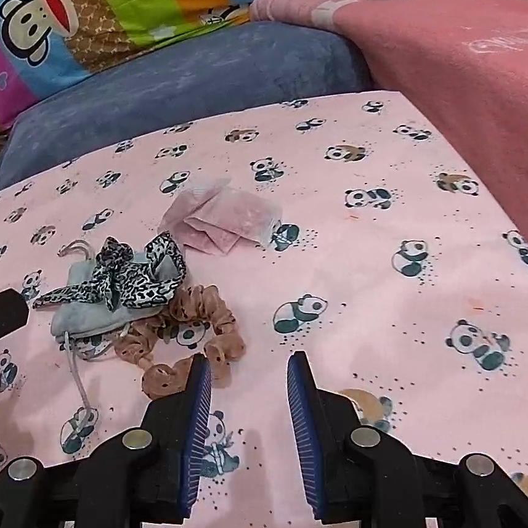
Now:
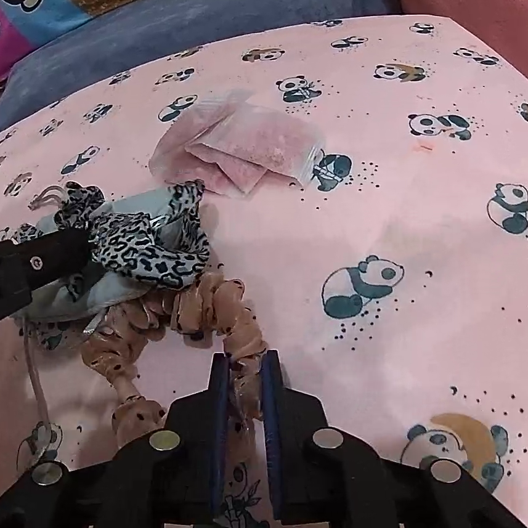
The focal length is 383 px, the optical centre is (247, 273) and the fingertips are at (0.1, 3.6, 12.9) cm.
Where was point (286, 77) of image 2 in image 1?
[258, 158]
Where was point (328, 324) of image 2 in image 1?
[276, 336]
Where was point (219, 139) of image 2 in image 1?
[207, 214]
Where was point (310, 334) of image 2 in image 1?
[264, 342]
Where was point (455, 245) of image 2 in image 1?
[365, 285]
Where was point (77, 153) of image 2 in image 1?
[94, 214]
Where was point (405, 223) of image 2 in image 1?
[331, 272]
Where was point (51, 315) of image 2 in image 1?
[86, 331]
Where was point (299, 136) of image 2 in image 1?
[262, 211]
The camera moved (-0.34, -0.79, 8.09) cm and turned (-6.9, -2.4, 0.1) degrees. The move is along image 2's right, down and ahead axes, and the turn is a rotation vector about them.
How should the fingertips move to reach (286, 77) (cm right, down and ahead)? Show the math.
Match in image 1: (258, 158)
Lens distortion: too large to triangulate
Estimated depth ~ 24.1 cm
Right of the camera ~ 2.7 cm
Down from the camera ~ -13.6 cm
From the fingertips = (right, down, depth) - fingertips = (2.7, -13.6, 24.1) - (0.1, 3.6, 12.9) = (2.6, -17.2, 11.2) cm
Between the fingers? no
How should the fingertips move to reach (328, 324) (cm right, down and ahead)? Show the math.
Match in image 1: (276, 336)
Lens distortion: small
Corrected for the turn = (276, 336) rotated by (6.9, 2.4, -0.1) degrees = (292, 289)
Shift in x = 292 - 328 = -36 px
Pixels from centre = 292 - 247 = 45 px
Depth = (focal length * move right - pixels from centre * move ahead) / shift = (383 * (-0.34) - 45 * 8.09) / (-36) = (-130.22 - 364.05) / (-36) = -494.27 / (-36) = 13.7 cm
Right of the camera = (x - centre x) * depth / focal length = (328 - 247) * 13.7 / 383 = 2.9 cm
Down from the camera = (y - centre y) * depth / focal length = (324 - 273) * 13.7 / 383 = 1.8 cm
From the fingertips = (right, down, depth) - fingertips = (2.9, 1.8, 13.7) - (0.1, 3.6, 12.9) = (2.8, -1.8, 0.8) cm
Between the fingers? maybe
